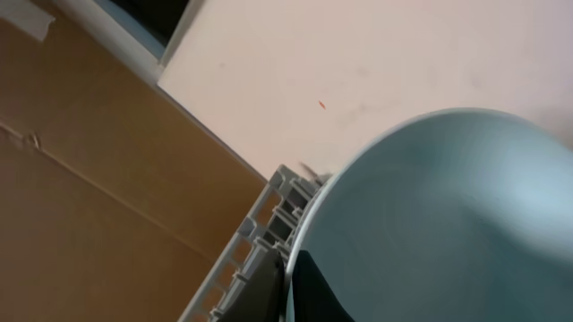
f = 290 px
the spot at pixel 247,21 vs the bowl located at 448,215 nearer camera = the bowl located at 448,215
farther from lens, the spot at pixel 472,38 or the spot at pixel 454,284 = the spot at pixel 472,38
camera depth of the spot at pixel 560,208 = 11 cm
